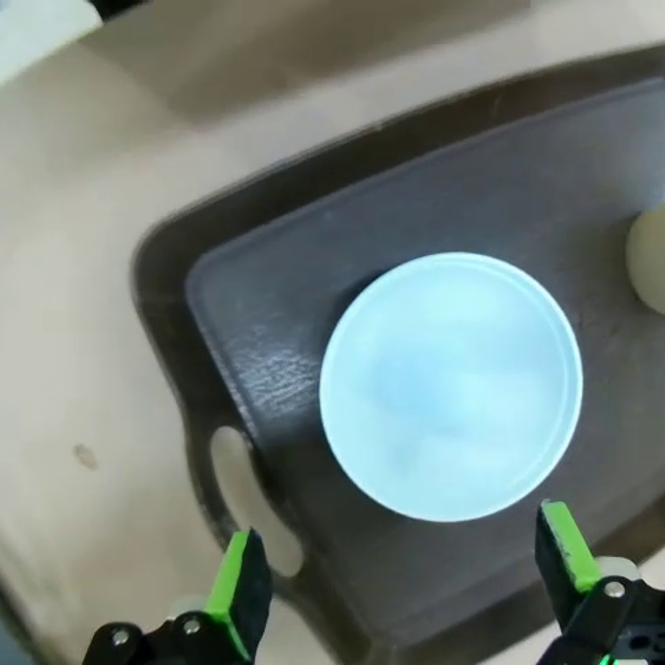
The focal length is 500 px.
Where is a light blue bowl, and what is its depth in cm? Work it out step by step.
Pixel: (450, 377)
Endpoints: (450, 254), (450, 520)
Size in the image = 520 - 254 = 266 px
Actual size: about 11.5 cm
Depth = focal length * actual size / size in the image = 500 * 11.5 / 266 = 21.6 cm
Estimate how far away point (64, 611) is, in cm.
22.4
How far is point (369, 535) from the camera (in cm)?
25.7
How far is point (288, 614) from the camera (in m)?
0.243
